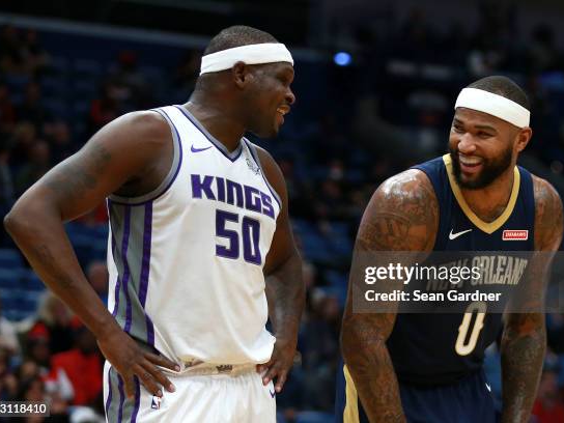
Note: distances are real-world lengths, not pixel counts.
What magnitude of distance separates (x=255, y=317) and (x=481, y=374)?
142 cm

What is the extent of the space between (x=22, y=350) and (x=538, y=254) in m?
5.44

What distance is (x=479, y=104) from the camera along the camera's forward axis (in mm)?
4829

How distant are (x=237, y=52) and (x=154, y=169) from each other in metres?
0.62

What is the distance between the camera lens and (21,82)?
15508 mm

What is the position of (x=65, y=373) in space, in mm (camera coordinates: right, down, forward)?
(-1813, 1361, 9156)

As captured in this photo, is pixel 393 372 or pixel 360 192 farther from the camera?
pixel 360 192

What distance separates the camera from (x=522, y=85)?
20.9 m

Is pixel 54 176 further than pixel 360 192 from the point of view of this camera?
No

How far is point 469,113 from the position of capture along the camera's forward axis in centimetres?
483

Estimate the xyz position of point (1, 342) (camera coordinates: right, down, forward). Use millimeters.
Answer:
(-2341, 1095, 9116)

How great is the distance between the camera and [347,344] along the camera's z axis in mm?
4759

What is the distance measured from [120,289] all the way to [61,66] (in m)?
13.2

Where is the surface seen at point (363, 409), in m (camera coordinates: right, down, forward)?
(0.37, 0.90, 4.95)

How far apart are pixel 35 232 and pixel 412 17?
17972 mm

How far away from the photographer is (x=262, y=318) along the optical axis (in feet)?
14.4

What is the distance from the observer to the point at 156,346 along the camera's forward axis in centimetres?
411

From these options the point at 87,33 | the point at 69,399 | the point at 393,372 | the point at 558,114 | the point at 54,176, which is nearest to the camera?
the point at 54,176

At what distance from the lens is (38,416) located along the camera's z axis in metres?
7.18

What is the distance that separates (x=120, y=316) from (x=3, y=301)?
7.56 meters

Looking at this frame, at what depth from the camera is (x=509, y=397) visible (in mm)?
5132

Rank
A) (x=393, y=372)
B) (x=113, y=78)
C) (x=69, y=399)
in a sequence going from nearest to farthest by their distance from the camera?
(x=393, y=372) → (x=69, y=399) → (x=113, y=78)

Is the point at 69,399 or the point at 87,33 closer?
the point at 69,399
